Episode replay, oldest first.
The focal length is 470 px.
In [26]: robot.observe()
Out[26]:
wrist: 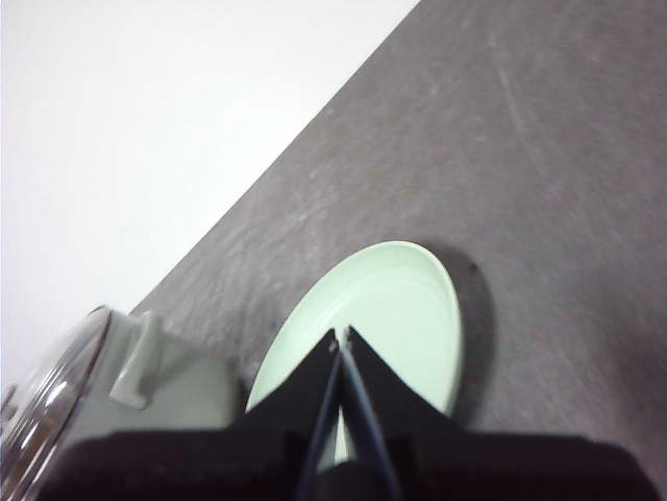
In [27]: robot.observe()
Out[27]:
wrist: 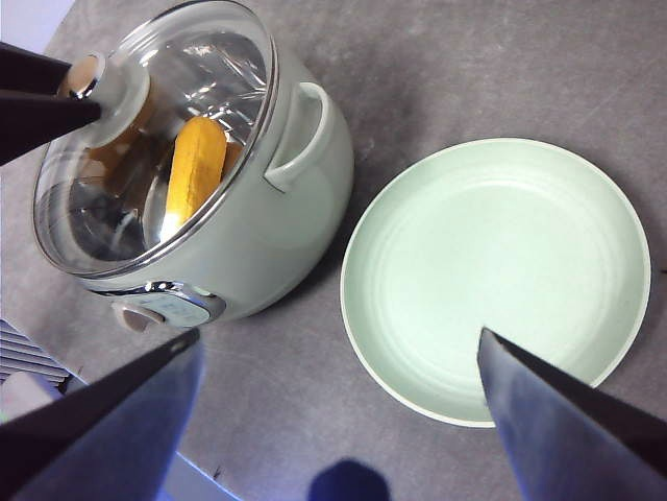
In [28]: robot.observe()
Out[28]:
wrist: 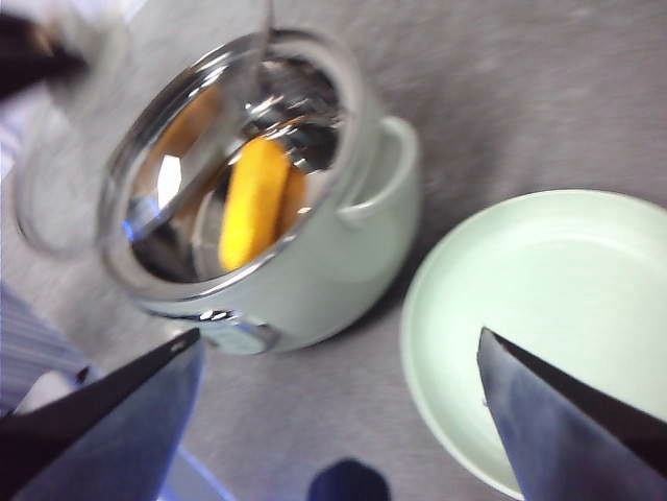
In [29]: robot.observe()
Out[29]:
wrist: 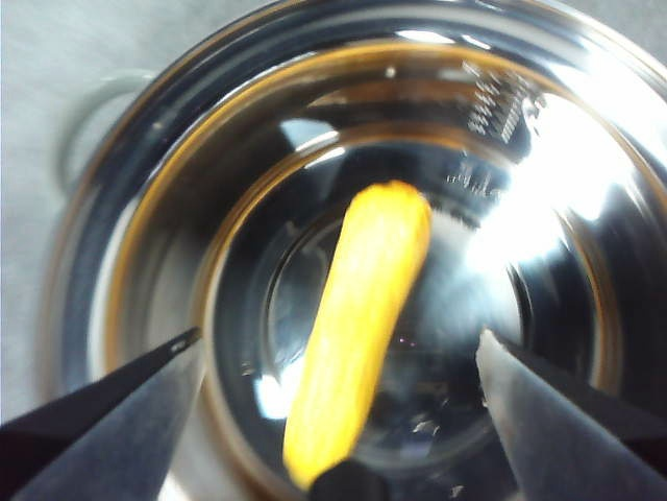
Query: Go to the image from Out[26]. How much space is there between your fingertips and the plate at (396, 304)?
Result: 0.200 metres
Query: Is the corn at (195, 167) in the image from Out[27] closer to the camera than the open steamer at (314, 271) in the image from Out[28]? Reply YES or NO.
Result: NO
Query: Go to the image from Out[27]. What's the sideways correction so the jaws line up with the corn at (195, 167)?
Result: 0.124 metres to the left
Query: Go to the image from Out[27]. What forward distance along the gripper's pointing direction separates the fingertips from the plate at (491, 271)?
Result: 0.188 metres
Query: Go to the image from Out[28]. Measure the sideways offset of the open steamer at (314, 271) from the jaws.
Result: 0.017 metres to the left
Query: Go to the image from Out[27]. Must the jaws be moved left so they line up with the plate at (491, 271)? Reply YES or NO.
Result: NO
